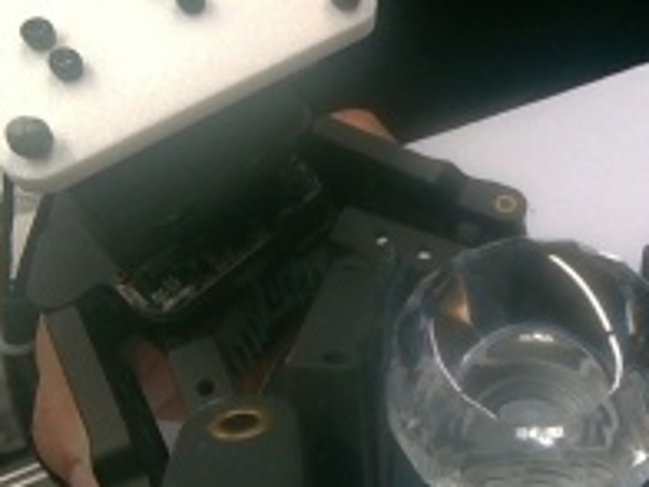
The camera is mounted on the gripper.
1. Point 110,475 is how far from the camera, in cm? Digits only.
13.4
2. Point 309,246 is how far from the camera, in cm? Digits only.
16.3
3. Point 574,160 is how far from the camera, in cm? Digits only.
41.8
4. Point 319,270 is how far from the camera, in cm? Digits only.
16.5
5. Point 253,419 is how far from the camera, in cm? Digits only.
7.4
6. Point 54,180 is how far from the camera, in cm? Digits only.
11.1
